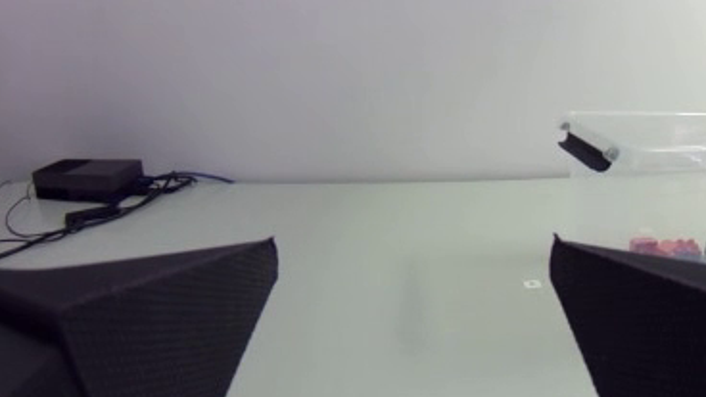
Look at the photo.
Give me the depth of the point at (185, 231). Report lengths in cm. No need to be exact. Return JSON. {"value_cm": 62}
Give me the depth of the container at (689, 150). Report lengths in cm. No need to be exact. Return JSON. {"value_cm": 25}
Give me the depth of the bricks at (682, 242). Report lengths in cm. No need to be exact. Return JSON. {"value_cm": 29}
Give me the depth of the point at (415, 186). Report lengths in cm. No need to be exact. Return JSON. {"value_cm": 77}
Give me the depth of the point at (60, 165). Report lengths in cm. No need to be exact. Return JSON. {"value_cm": 78}
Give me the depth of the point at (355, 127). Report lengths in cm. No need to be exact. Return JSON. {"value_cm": 78}
